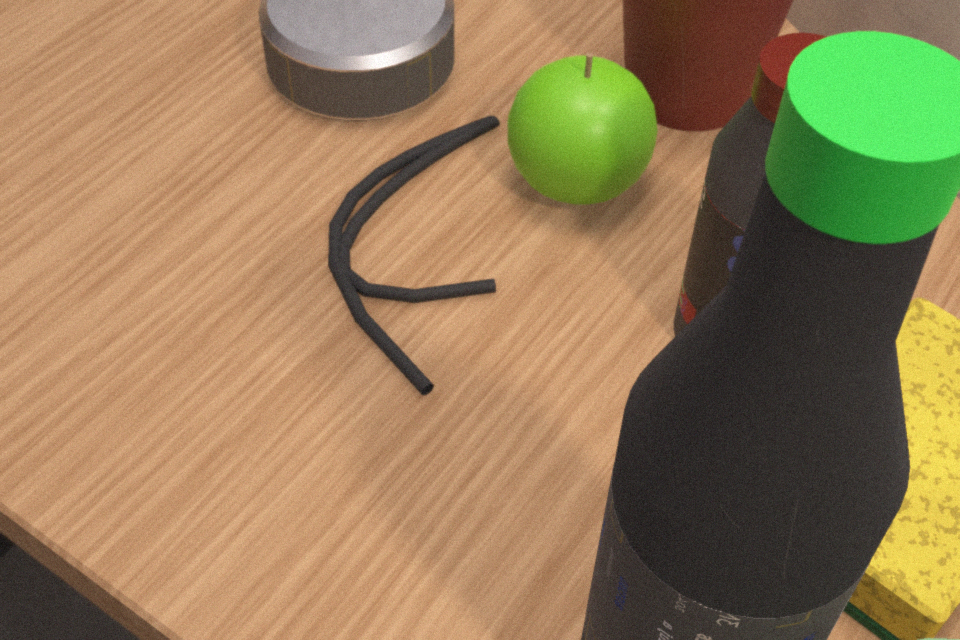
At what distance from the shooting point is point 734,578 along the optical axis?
0.785 ft

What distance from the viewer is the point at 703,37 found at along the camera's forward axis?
1.543ft

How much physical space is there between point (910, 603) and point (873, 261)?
19.6cm

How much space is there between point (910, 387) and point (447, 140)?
0.214 metres

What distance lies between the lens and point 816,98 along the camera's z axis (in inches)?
7.02

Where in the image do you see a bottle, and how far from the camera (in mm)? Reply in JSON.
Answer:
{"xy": [788, 369], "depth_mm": 209}

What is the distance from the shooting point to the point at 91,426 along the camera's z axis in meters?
0.416

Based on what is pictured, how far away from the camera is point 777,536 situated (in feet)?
0.750

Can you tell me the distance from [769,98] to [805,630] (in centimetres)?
16.1

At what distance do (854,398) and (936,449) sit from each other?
0.186 meters

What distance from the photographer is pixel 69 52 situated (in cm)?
54.6

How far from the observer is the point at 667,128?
519 mm

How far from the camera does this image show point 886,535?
360 mm

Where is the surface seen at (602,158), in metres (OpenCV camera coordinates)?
(0.046, -0.061, 0.451)

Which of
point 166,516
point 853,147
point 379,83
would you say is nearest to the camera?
point 853,147

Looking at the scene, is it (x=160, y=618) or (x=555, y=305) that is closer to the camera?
(x=160, y=618)

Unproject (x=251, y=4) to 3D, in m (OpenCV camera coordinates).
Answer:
(-0.109, -0.151, 0.570)

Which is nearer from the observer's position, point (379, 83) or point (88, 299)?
point (88, 299)
